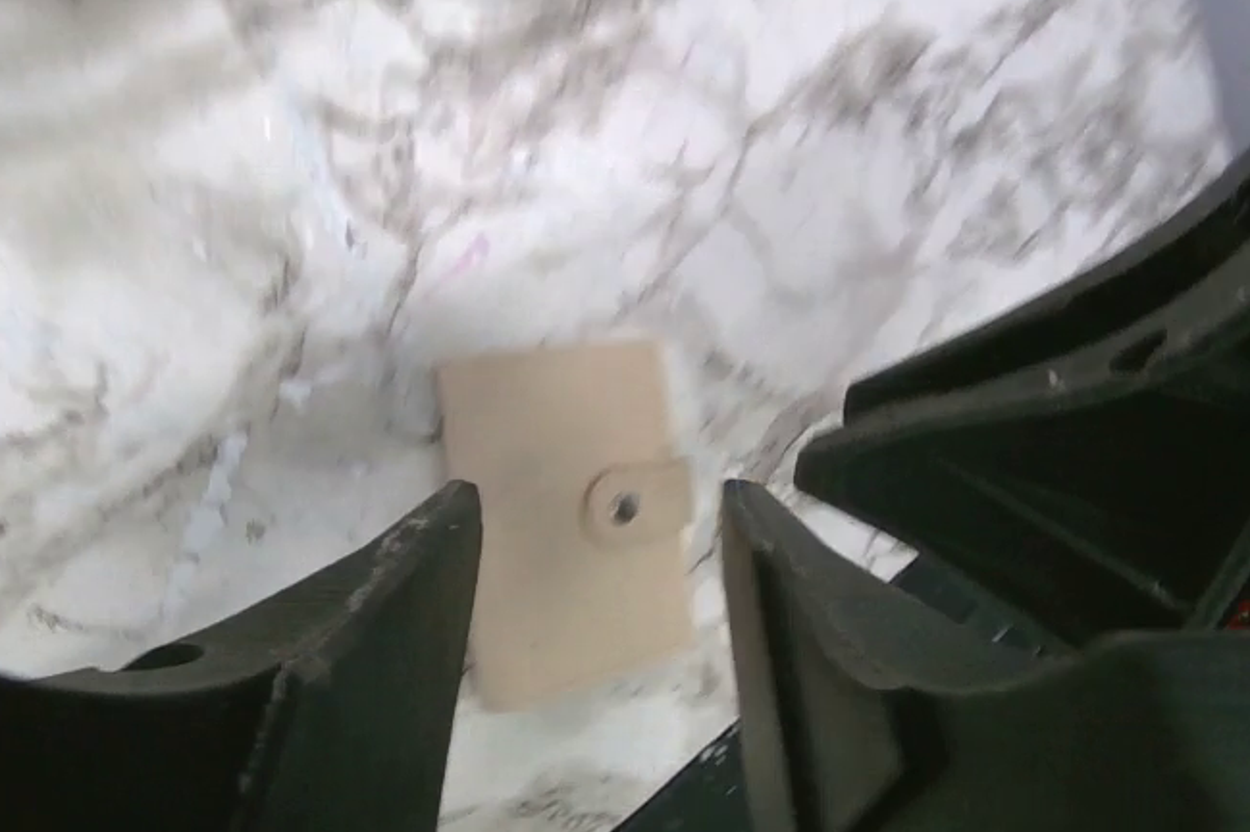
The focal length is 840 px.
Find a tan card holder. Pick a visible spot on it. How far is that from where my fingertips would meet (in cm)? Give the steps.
Where the fingertips would meet: pixel (604, 499), depth ≈ 14.9 cm
Tan card holder: pixel (555, 413), depth ≈ 26.0 cm
Forward = object depth − fingertip depth = 26.0 − 14.9 = 11.1 cm
Right of the fingertips ≈ -2.1 cm
Down from the fingertips ≈ -1.3 cm
Straight-line distance = √(forward² + right² + down²) = √(11.1² + (-2.1)² + (-1.3)²) = 11.4 cm
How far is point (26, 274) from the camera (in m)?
0.19
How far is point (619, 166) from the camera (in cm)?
28.7
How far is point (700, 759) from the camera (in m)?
0.30
